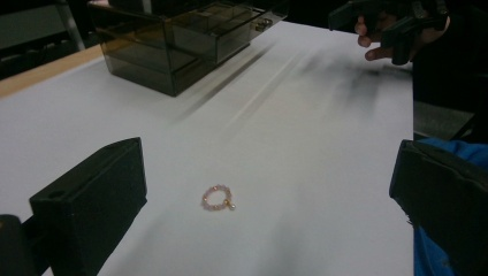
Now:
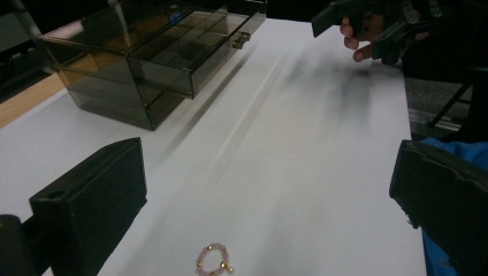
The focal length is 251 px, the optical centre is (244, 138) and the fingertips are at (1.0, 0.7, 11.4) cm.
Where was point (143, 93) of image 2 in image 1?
[171, 59]
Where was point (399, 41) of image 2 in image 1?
[406, 34]
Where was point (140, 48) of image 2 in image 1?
[175, 18]
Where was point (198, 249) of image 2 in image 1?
[205, 187]
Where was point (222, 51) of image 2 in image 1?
[246, 30]
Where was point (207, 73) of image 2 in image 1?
[230, 49]
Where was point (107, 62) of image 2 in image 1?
[144, 27]
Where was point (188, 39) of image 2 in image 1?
[216, 20]
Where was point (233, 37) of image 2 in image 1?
[256, 20]
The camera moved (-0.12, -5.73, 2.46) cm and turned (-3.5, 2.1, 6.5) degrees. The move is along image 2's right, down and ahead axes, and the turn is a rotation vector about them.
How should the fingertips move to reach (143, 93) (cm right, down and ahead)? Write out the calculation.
Match in image 1: (171, 59)
Lens distortion: small
Without the rotation = (171, 59) rotated by (3.5, -2.1, -6.5) degrees = (150, 50)
Disparity in y = 50 − 93 = -43 px
Pixels from centre = 50 − 138 = -88 px
Depth = (focal length × move down − pixels from centre × move ahead) ÷ disparity = (251 × (-5.73) − (-88) × 2.46) ÷ (-43) = (-1438.23 − (-216.48)) ÷ (-43) = -1221.75 ÷ (-43) = 28.4 cm
Right of the camera = (x − centre x) × depth ÷ focal length = (143 − 244) × 28.4 ÷ 251 = -11.4 cm
Down from the camera = (y − centre y) × depth ÷ focal length = (93 − 138) × 28.4 ÷ 251 = -5.1 cm
Offset = (right, down, depth) − fingertips = (-11.4, -5.1, 28.4) − (1.0, 0.7, 11.4) = (-12.4, -5.8, 17.0) cm
Is that point where the fingertips would close? no
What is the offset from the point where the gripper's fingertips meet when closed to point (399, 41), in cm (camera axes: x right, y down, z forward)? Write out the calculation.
Match in image 1: (406, 34)
Lens distortion: small
Without the rotation = (406, 34) rotated by (3.5, -2.1, -6.5) degrees = (384, 1)
Disparity in y = 1 − 41 = -40 px
Pixels from centre = 1 − 138 = -137 px
Depth = (focal length × move down − pixels from centre × move ahead) ÷ disparity = (251 × (-5.73) − (-137) × 2.46) ÷ (-40) = (-1438.23 − (-337.02)) ÷ (-40) = -1101.21 ÷ (-40) = 27.5 cm
Right of the camera ≈ 17.3 cm
Down from the camera ≈ -10.7 cm
Offset = (right, down, depth) − fingertips = (17.3, -10.7, 27.5) − (1.0, 0.7, 11.4) = (16.3, -11.4, 16.1) cm
Is that point where the fingertips would close? no
